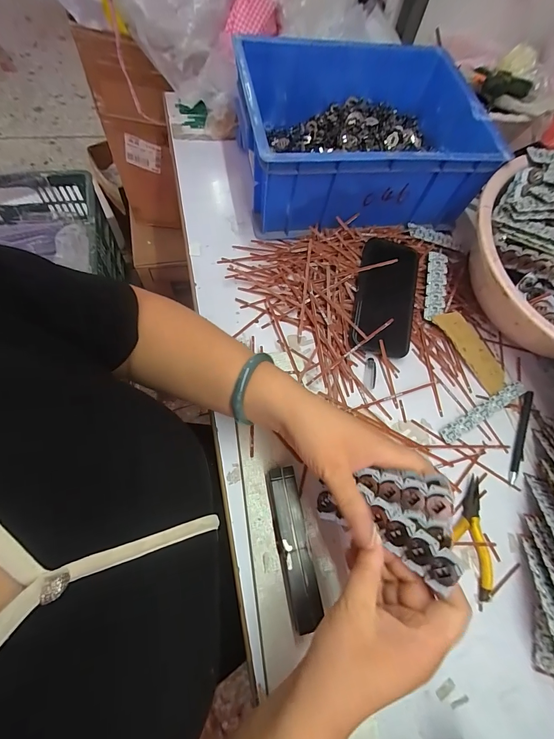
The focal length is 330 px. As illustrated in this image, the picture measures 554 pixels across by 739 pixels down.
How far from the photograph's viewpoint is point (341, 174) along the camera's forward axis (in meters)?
0.423

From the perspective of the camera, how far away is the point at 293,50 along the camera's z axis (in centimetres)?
51.5

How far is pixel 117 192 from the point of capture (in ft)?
4.192

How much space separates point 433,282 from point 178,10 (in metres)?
0.548

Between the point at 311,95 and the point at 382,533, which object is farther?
the point at 311,95

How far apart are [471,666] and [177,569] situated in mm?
306

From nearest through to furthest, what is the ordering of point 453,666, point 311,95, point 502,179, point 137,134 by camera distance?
point 453,666, point 502,179, point 311,95, point 137,134

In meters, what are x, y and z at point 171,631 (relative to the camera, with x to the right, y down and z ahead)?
(-0.103, 0.259, 0.326)

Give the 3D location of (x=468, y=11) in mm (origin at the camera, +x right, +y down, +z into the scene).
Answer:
(351, -653, 614)

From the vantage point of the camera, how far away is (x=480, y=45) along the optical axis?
26.62 inches

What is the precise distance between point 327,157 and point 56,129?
206.4 cm

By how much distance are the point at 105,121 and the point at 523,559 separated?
3.351ft

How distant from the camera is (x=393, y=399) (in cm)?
41.8

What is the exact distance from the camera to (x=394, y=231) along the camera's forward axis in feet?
1.662

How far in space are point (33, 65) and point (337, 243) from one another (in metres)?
2.572

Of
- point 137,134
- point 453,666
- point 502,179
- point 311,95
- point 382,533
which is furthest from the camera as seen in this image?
point 137,134

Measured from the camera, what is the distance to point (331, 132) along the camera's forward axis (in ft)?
1.639

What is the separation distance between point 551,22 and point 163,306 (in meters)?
0.928

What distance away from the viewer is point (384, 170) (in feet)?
1.405

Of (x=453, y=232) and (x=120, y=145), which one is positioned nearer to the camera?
(x=453, y=232)

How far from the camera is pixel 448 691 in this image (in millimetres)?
302

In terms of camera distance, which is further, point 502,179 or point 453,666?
point 502,179

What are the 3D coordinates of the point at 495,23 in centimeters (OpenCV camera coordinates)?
(42.1, -66.2, 64.3)
